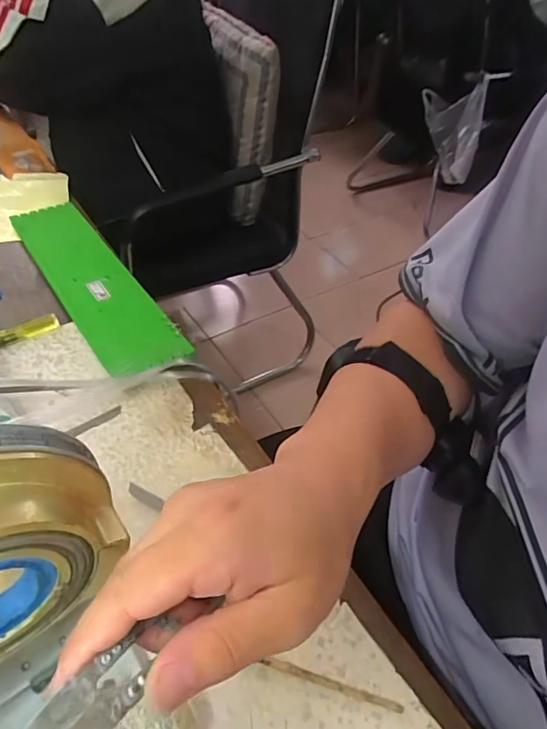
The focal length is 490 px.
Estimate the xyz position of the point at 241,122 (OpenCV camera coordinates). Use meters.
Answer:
(-0.063, -0.490, 0.979)

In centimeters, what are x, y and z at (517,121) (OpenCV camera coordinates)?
(83.0, -82.8, 161.2)

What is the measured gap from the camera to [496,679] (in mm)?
321

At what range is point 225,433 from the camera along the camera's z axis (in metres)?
0.429

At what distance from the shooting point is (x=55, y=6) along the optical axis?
0.664m

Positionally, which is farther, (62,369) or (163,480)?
(62,369)

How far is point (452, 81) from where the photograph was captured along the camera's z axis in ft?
4.913

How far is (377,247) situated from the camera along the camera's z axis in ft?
6.244

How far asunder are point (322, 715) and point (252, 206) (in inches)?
38.02

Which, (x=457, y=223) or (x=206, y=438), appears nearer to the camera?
(x=457, y=223)

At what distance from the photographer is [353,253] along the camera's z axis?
1875mm

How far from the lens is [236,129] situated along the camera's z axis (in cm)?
99.4

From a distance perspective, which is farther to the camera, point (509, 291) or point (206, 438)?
point (206, 438)

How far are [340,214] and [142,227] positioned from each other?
51.27 inches

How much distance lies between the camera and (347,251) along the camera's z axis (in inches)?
73.56

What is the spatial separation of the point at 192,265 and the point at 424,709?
84.1 centimetres

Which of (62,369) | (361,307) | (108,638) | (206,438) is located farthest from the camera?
(361,307)

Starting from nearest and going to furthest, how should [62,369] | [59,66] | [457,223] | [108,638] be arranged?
[108,638] < [457,223] < [62,369] < [59,66]

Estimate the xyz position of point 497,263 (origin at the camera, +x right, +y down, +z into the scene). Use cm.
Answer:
(14.5, -6.5, 30.9)

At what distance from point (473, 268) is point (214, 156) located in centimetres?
87.9

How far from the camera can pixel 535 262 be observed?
28.9 centimetres

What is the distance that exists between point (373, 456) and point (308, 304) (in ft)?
4.416

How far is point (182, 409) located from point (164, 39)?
0.691 metres
